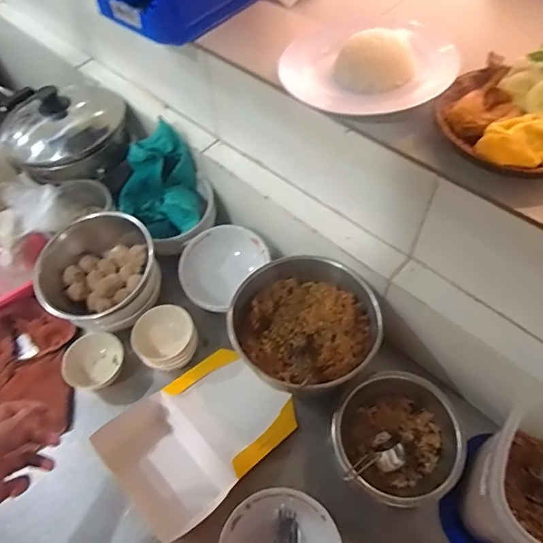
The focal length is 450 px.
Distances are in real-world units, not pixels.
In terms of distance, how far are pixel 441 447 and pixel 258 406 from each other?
0.282m

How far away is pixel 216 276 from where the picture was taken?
848 millimetres

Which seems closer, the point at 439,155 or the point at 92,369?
the point at 439,155

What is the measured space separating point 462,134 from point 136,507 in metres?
0.646

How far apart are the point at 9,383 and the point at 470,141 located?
2.568 ft

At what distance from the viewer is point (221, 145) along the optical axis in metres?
0.818

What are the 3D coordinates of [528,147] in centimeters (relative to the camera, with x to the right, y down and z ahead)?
(25.6, -12.4, 44.8)

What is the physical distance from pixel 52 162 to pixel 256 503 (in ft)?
2.198

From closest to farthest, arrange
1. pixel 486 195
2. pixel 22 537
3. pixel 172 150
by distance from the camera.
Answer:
pixel 486 195, pixel 22 537, pixel 172 150

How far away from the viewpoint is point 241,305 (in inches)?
28.23

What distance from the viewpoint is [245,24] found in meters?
0.702

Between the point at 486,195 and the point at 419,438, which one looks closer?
the point at 486,195

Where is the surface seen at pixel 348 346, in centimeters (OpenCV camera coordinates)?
(11.4, 11.2, 66.9)

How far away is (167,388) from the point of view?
0.697 m

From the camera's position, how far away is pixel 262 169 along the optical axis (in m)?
0.771

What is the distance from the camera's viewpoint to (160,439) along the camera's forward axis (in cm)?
68.5

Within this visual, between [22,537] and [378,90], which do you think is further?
[22,537]

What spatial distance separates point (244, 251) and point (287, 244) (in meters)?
0.127

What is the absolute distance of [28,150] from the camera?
2.804 ft

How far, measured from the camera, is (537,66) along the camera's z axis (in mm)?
539

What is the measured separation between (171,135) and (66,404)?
502 millimetres

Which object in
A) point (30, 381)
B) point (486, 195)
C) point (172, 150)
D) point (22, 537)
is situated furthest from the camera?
point (172, 150)

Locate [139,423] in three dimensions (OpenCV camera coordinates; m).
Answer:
(-0.197, 0.228, 0.673)
